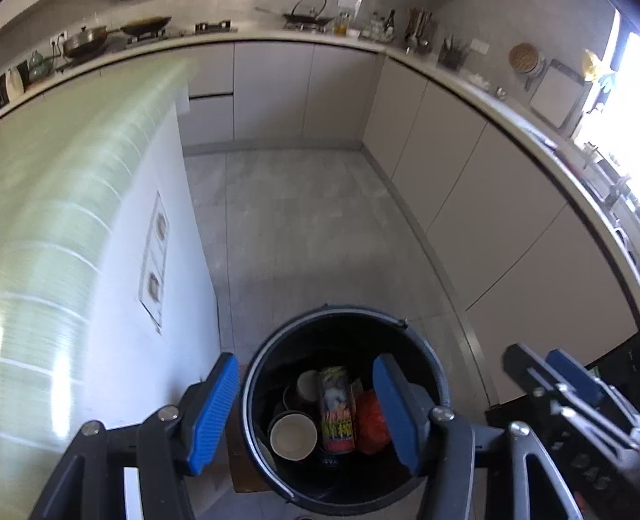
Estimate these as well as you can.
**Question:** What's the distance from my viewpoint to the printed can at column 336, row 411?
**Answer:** approximately 349mm

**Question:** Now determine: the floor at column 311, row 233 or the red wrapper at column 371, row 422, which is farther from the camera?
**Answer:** the floor

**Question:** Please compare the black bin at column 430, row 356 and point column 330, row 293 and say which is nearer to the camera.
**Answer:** the black bin at column 430, row 356

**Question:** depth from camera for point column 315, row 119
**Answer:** approximately 1583mm

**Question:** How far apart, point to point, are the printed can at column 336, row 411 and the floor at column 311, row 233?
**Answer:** approximately 1000mm

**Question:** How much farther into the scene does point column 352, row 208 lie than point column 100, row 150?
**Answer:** approximately 1288mm

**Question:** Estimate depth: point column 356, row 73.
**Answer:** approximately 1358mm

